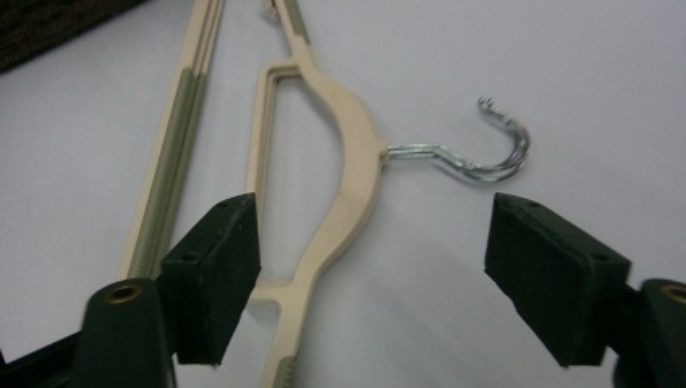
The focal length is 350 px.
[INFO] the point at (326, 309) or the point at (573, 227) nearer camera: point at (573, 227)
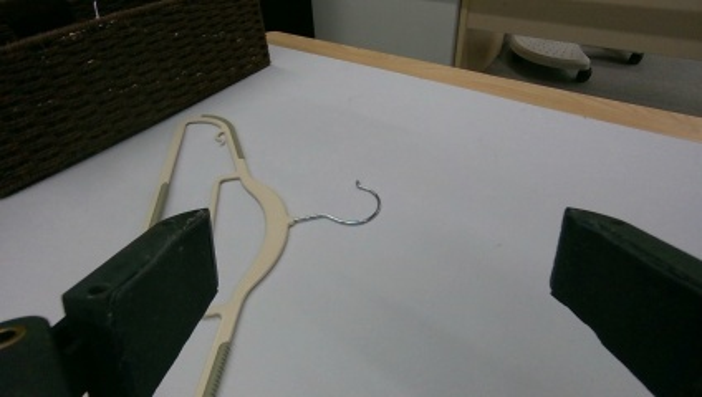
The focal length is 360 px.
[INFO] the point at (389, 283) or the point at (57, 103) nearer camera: point at (389, 283)
